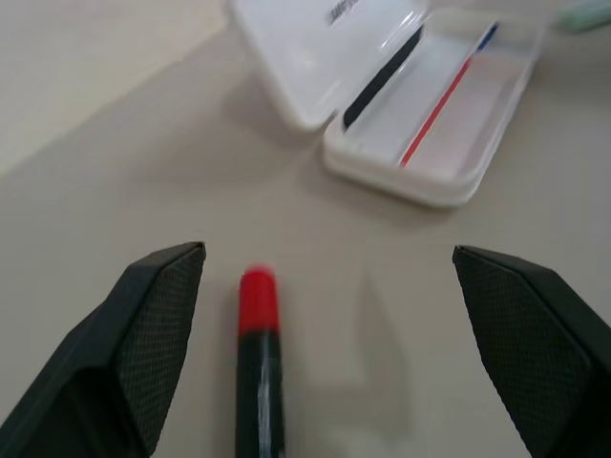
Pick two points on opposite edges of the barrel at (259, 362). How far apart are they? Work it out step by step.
True size: about 1.8 cm
Edge pixels: (237, 362), (281, 362)
Apparent size = 281 - 237 = 44 px
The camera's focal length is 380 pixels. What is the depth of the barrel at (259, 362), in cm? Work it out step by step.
Depth = focal length * true size / apparent size = 380 * 1.8 / 44 = 15.5 cm
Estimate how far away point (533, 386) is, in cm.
6.9
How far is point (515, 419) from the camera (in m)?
0.07
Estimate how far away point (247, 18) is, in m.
0.20
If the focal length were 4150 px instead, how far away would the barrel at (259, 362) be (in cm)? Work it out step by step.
Depth = focal length * true size / apparent size = 4150 * 1.8 / 44 = 169.8 cm
